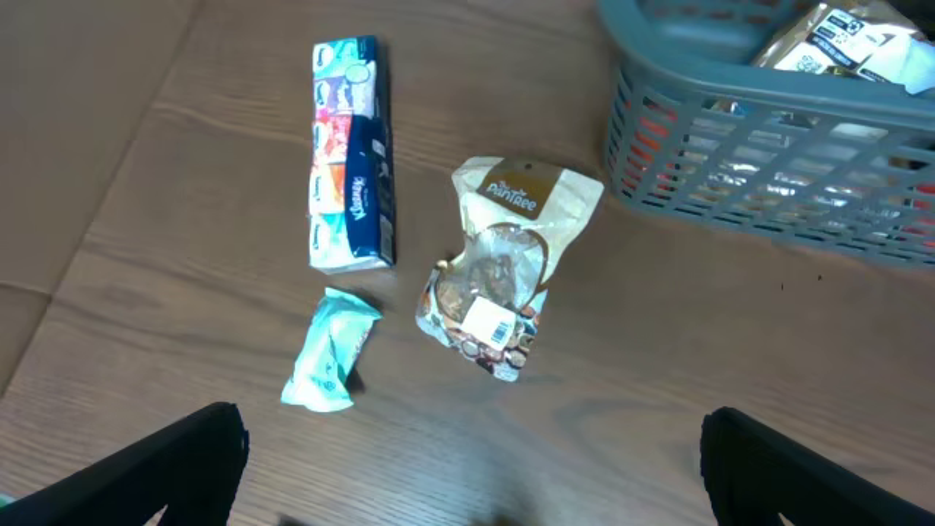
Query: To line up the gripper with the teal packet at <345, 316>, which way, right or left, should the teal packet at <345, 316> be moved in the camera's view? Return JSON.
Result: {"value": "right"}
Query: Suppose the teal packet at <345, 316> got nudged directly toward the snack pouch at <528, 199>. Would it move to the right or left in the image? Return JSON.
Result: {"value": "right"}
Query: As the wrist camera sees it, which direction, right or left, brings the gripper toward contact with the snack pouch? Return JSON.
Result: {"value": "right"}
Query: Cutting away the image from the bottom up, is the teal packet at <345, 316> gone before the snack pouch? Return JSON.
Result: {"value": "yes"}
